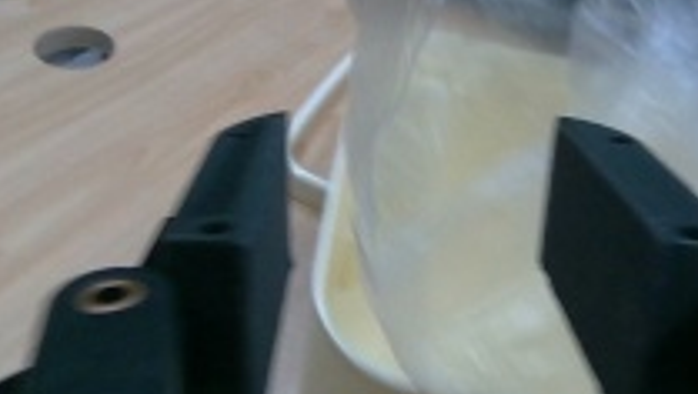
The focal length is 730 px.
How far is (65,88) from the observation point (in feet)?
1.44

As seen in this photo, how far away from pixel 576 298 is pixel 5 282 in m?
0.31

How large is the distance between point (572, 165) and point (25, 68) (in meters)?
0.42

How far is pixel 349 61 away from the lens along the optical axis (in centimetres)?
50.1

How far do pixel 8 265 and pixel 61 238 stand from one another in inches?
1.06

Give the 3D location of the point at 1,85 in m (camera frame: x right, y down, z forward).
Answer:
(-0.208, -0.067, 0.431)

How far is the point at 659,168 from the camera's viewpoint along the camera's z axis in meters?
0.09

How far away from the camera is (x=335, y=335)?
18.0 centimetres

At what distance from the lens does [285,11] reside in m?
0.54

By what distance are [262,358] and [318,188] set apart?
326 mm

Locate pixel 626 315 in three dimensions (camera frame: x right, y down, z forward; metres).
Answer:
(0.031, 0.013, 0.081)

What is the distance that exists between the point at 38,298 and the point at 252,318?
0.29m

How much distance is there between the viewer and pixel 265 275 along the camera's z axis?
8.5 centimetres

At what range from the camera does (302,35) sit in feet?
1.71

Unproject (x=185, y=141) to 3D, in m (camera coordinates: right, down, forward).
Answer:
(-0.095, -0.032, 0.421)

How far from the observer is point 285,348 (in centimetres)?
33.4

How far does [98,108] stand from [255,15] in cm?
15.1

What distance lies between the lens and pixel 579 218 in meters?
0.09
